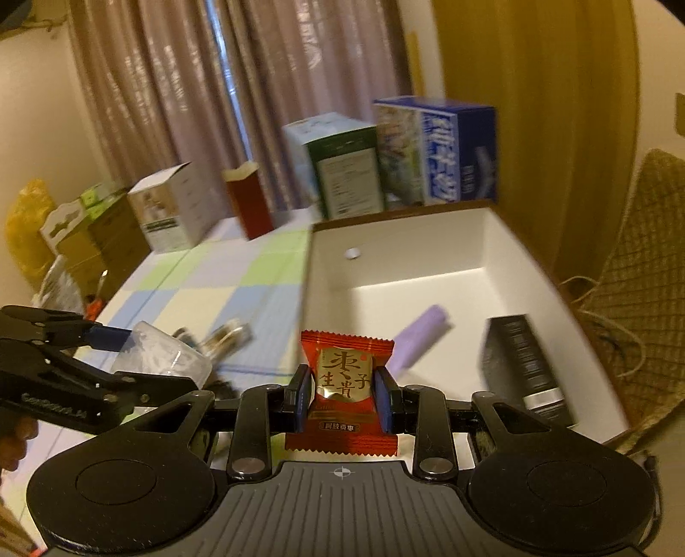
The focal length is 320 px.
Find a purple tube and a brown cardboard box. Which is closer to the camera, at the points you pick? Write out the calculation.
Purple tube: at (412, 341), depth ≈ 36.2 cm
Brown cardboard box: at (110, 242), depth ≈ 110.4 cm
Comparison: 36.2 < 110.4
Answer: purple tube
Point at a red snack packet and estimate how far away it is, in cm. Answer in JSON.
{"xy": [343, 422], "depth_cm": 12.1}
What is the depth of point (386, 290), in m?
0.464
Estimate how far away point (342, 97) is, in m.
1.216
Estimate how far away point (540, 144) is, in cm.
53.4
